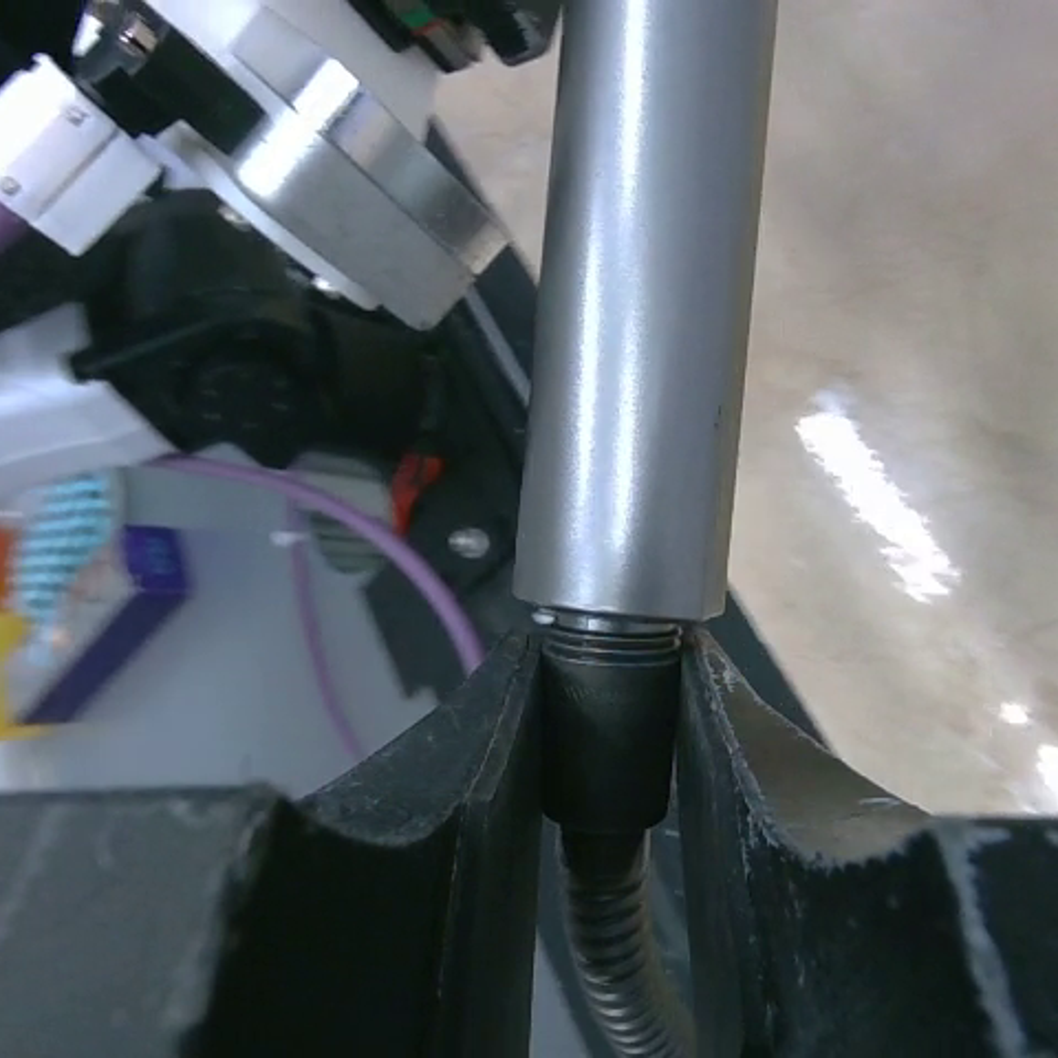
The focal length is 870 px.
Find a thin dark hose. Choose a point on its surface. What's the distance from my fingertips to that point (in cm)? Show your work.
Where the fingertips would meet: pixel (613, 647), depth: about 14.9 cm
Thin dark hose: pixel (635, 1003), depth: about 12.8 cm
Forward = object depth - fingertip depth = 12.8 - 14.9 = -2.1 cm
Right of the fingertips: about 0.4 cm
Down from the fingertips: about 5.1 cm
Straight-line distance = sqrt(forward^2 + right^2 + down^2) = sqrt((-2.1)^2 + 0.4^2 + 5.1^2) = 5.5 cm
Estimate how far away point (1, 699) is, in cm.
59.8
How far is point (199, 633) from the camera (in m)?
0.520
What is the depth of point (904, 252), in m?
0.284
